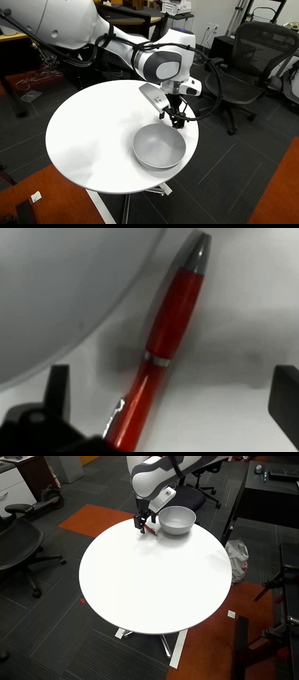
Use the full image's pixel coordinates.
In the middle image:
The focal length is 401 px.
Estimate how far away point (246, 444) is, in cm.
19.4
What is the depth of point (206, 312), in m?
0.173
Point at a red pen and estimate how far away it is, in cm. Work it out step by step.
Pixel: (172, 318)
Endpoints: (148, 336), (177, 349)
Span in pixels = sqrt((177 - 148)^2 + (349 - 336)^2) = 32 px
True span ≈ 1.3 cm
Distance from the camera = focal length * true span / span in pixels = 401 * 1.3 / 32 = 16.3 cm
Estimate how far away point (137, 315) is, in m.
0.176
